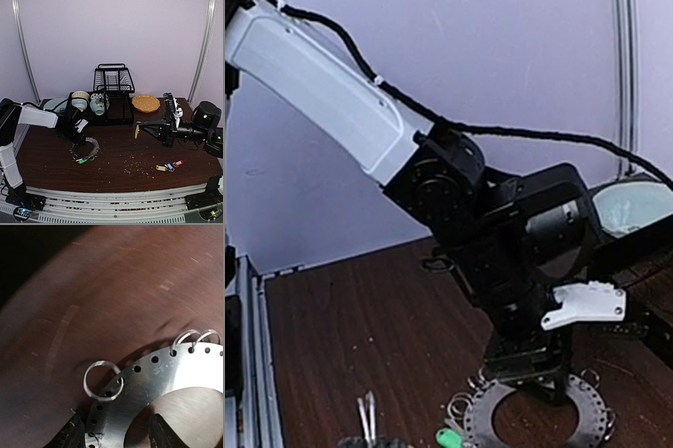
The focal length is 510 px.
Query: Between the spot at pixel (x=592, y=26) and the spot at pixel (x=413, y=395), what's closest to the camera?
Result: The spot at pixel (x=413, y=395), it seems.
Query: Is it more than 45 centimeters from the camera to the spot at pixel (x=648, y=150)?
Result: yes
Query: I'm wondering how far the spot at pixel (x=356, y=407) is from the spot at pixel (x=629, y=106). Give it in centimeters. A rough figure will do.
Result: Straight line: 72 centimeters.
